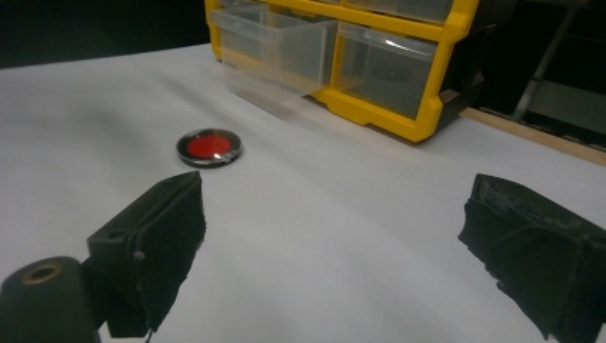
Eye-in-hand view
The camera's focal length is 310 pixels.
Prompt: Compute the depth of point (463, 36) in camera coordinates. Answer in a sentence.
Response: The distance from the camera to point (463, 36) is 10.6 in.

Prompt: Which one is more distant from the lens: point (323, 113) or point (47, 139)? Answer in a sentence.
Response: From the camera's viewpoint, the farther of point (323, 113) and point (47, 139) is point (323, 113).

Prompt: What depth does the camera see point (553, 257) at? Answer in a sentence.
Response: The distance from the camera to point (553, 257) is 2.4 in.

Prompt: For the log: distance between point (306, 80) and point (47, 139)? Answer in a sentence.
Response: The segment joining point (306, 80) and point (47, 139) has a length of 10.7 in.

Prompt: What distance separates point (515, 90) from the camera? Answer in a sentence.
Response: The distance between the lens and point (515, 90) is 55.9 in.

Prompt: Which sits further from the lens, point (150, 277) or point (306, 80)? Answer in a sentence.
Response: In this photo, of point (306, 80) and point (150, 277), the more distant one is point (306, 80).

